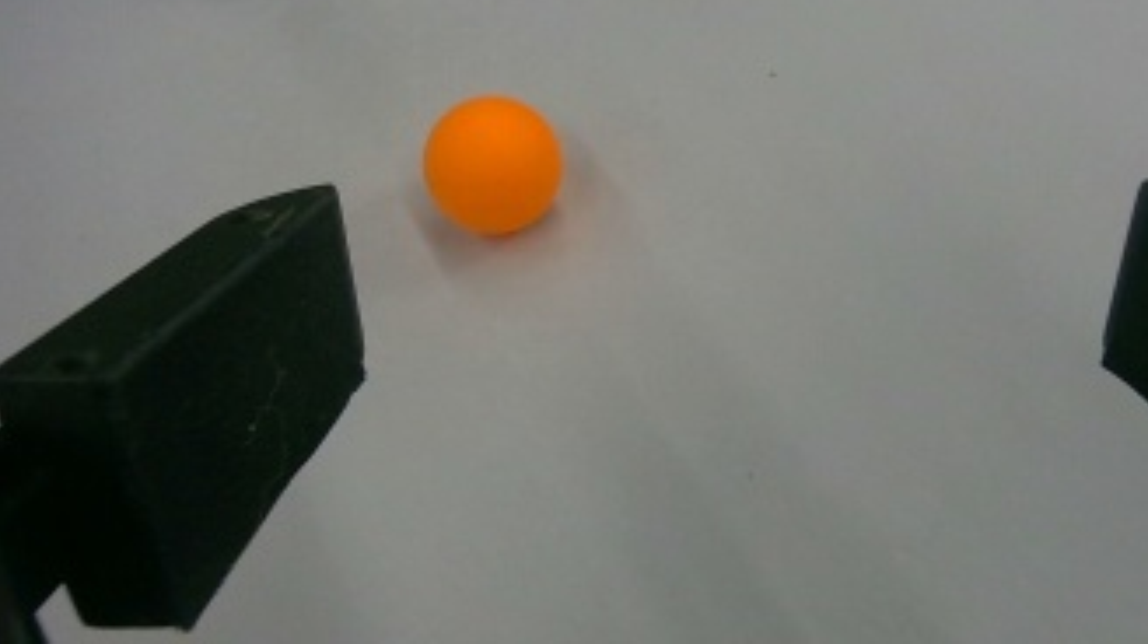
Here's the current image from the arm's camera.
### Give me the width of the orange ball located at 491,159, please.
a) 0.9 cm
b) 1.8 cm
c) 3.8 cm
c

